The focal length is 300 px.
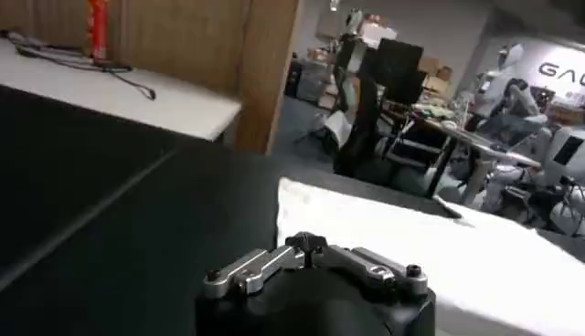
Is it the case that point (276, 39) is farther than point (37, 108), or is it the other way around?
point (276, 39)

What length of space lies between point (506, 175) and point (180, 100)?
2.197 m

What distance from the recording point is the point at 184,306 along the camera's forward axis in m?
0.267

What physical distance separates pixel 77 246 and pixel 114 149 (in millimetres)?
247

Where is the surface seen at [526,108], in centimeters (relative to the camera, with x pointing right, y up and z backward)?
(211.8, 53.9, -268.7)

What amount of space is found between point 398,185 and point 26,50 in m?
1.660

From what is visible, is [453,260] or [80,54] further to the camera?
[80,54]

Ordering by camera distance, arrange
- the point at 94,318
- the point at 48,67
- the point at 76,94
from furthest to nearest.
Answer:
1. the point at 48,67
2. the point at 76,94
3. the point at 94,318

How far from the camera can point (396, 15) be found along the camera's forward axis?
297.29 inches

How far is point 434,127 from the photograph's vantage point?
210.2cm

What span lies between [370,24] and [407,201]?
8193 mm

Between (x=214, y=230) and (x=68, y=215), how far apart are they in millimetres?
159

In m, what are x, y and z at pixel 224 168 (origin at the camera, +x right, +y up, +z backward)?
(-0.118, -0.001, -0.541)

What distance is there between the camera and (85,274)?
0.269 metres

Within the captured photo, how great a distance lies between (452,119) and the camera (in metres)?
2.352

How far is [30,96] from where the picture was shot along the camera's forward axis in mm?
612

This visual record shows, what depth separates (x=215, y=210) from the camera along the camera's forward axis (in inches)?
16.32

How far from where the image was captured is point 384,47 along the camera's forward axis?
228.5cm

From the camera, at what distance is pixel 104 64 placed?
3.505ft

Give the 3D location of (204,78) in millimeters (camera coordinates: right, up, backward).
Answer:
(-394, 409, -1378)

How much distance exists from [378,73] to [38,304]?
7.978 feet

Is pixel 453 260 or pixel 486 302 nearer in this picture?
pixel 486 302

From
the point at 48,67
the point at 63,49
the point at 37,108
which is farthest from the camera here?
the point at 63,49
